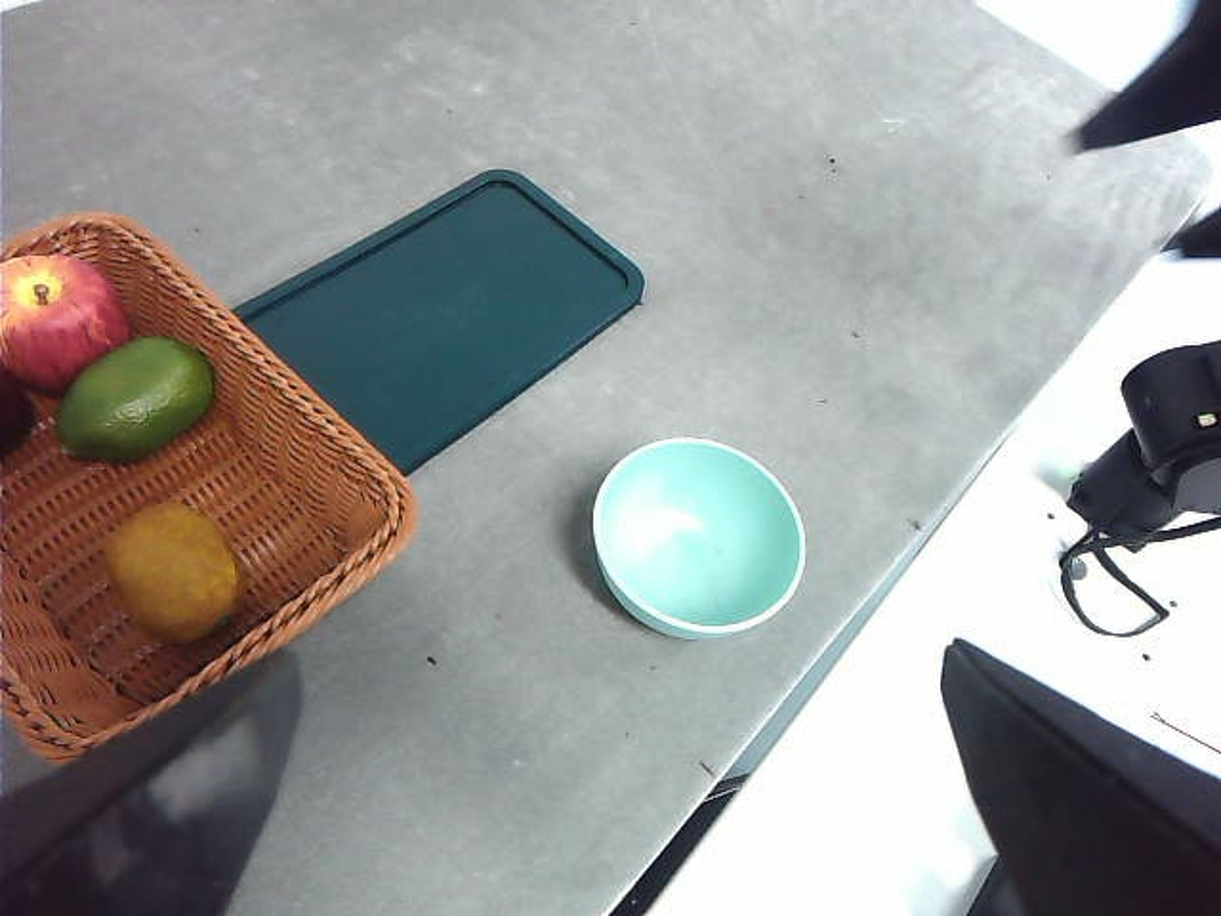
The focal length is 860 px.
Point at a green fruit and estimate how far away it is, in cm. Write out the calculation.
Pixel: (145, 392)
Edges: (104, 355), (160, 445)
Apparent size = sqrt((160 - 104)^2 + (445 - 355)^2) = 106 px
Actual size ≈ 5.5 cm
Depth = focal length * actual size / apparent size = 860 * 5.5 / 106 = 44.6 cm
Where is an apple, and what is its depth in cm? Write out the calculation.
Pixel: (62, 313)
Edges: (64, 256), (64, 388)
Apparent size = 388 - 256 = 132 px
Actual size ≈ 7.1 cm
Depth = focal length * actual size / apparent size = 860 * 7.1 / 132 = 46.3 cm
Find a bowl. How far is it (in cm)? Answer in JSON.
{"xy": [697, 529], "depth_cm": 53.8}
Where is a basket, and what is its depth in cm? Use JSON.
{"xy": [311, 506], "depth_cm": 48.7}
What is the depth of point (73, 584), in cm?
44.7
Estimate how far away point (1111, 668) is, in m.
0.538
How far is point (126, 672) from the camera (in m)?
0.430
